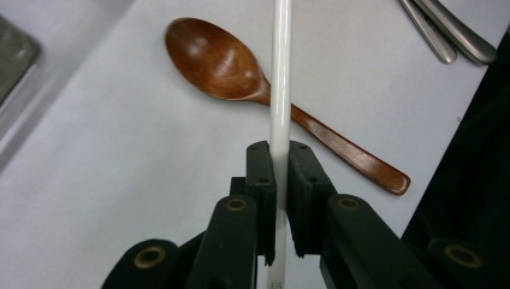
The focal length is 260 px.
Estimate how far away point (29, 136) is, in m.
0.163
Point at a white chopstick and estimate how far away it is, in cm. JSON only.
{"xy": [278, 22], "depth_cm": 9.6}
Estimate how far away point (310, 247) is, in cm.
7.8
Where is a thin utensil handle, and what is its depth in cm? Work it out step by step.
Position in the image: (479, 51)
Edge pixels: (449, 36), (461, 21)
Apparent size = √((461 - 449)² + (36 - 21)²) = 19 px
True size ≈ 1.3 cm
Depth = focal length · true size / apparent size = 260 · 1.3 / 19 = 17.8 cm
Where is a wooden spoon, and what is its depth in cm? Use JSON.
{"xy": [214, 62], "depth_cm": 16.1}
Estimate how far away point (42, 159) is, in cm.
16.2
